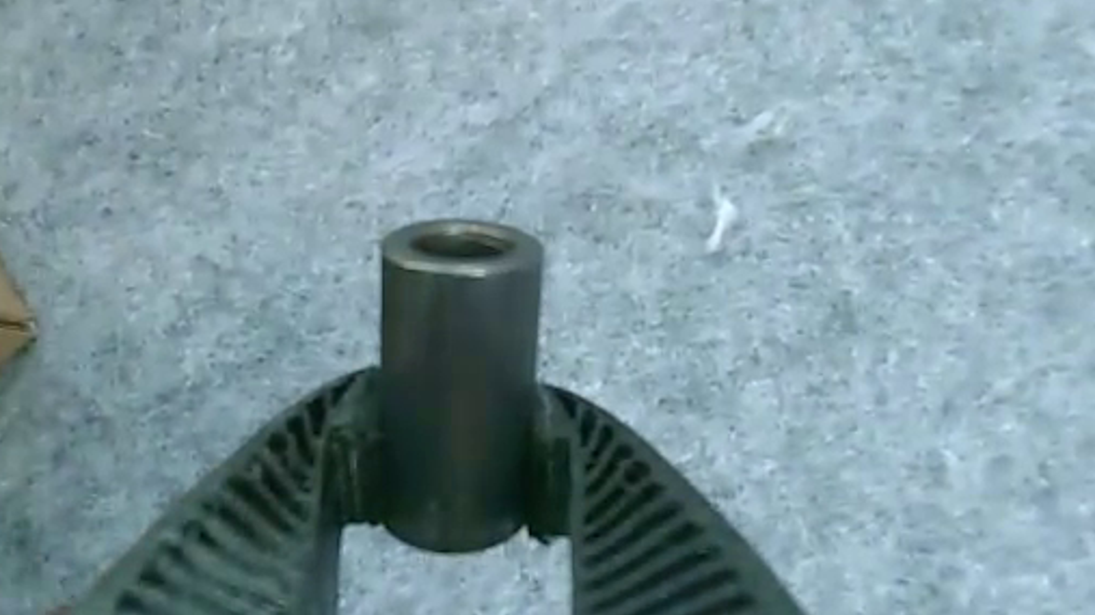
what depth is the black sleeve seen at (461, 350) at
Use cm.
Close to 10.7 centimetres.
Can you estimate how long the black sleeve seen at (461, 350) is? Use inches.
About 1.5 inches.
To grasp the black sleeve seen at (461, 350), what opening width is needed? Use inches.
Best guess: 0.7 inches.
